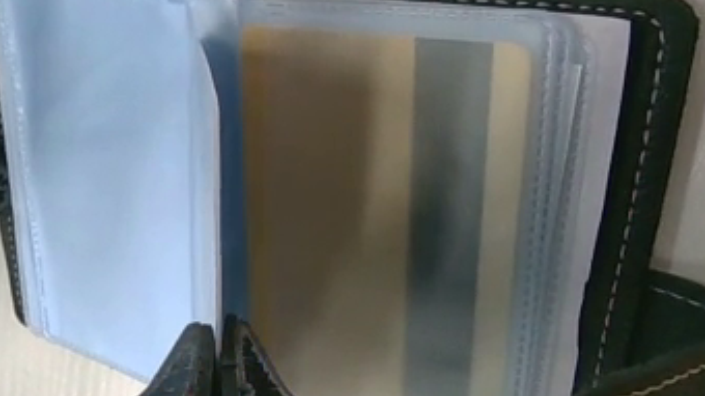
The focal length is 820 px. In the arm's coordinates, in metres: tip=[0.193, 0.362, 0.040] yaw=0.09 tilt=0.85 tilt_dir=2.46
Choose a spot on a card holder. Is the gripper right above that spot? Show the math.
Card holder: pixel (401, 171)
Where the gripper would land: (276, 310)
Offset right in the picture ≈ 0.025 m
Offset up in the picture ≈ 0.032 m
Picture right, in the arm's axes = (cos(yaw), sin(yaw)) = (cos(0.09), sin(0.09)) = (0.996, 0.090)
Picture up, in the arm's axes = (-sin(yaw), cos(yaw)) = (-0.090, 0.996)
Move = offset right × picture right + offset up × picture up = 0.025 × (0.996, 0.090) + 0.032 × (-0.090, 0.996) = (0.022, 0.034) m
Goal = tip + move = (0.193, 0.362) + (0.022, 0.034) = (0.215, 0.396) m
Distance to move = √(0.022² + 0.034²) = 0.040 m
Lined up (within 0.02 m)? 0.040 ≥ 0.02, so no
